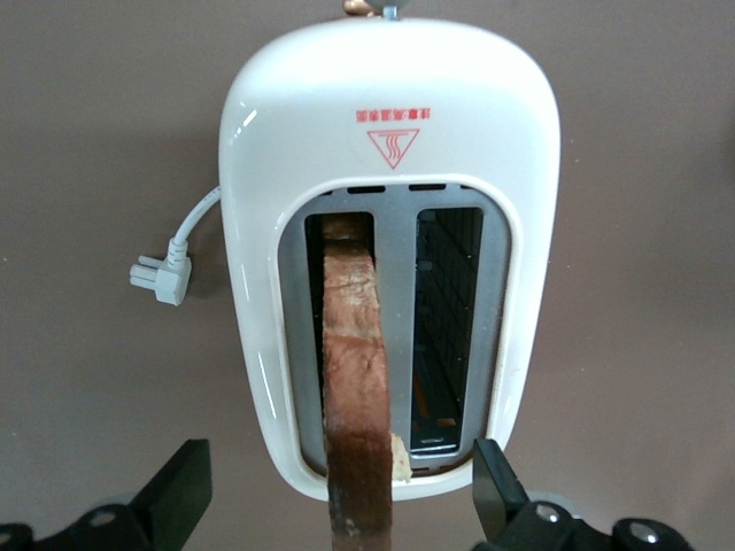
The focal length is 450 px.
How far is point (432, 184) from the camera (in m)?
0.160
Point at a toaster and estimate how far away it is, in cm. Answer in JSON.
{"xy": [391, 103], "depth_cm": 14.2}
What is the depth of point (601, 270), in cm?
37.2
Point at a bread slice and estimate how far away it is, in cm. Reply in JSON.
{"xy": [353, 390], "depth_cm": 12.5}
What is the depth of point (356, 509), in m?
0.128
